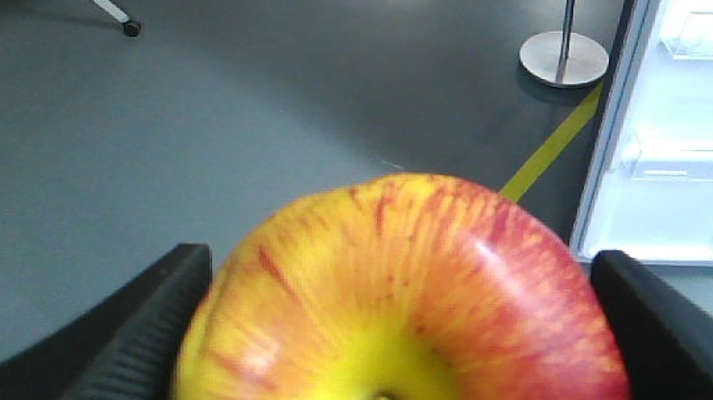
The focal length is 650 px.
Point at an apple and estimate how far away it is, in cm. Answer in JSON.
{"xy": [401, 323], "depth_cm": 9.2}
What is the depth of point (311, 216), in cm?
9.9
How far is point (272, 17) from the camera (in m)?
2.30
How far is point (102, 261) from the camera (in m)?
1.56
